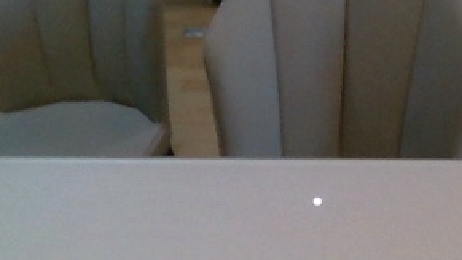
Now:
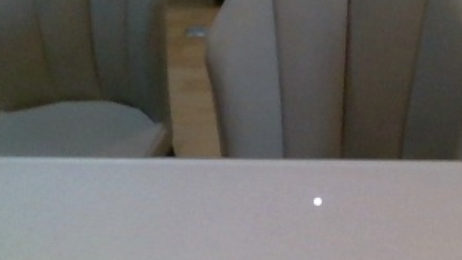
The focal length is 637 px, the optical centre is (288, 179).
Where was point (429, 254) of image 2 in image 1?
[427, 253]
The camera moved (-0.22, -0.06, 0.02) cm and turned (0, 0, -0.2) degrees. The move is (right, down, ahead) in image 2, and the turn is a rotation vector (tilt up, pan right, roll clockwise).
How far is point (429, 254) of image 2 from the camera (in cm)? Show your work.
In image 1: (427, 253)
Lens distortion: small
Corrected for the turn = (427, 253) rotated by (0, 0, 0.2) degrees = (427, 253)
Parallax in x = 427 − 429 = -2 px, too small to triangulate
Depth by eye ≈ 67.1 cm
